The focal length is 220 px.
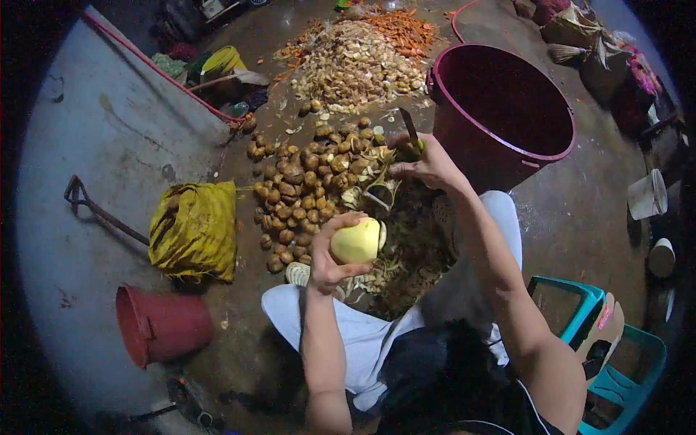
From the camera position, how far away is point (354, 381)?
0.40 metres

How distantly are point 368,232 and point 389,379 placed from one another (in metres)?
0.35

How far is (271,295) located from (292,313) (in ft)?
0.21

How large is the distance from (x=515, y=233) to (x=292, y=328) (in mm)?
517

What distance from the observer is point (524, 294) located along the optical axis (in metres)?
0.26

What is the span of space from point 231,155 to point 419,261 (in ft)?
4.03

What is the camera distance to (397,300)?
32.96 inches

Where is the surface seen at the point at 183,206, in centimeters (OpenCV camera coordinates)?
(-72.5, -4.1, 72.0)

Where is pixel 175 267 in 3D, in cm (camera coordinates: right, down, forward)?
(-80.9, 23.0, 72.7)

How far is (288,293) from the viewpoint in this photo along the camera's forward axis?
450 mm

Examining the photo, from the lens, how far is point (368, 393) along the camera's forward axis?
0.40 m

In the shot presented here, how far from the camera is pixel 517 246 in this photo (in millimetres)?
380

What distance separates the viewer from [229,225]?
92.3 cm

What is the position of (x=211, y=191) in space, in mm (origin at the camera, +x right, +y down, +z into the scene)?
(-697, -116, 894)

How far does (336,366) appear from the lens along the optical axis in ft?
1.17

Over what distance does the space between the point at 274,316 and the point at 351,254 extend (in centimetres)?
25.3

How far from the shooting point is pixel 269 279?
3.247 ft
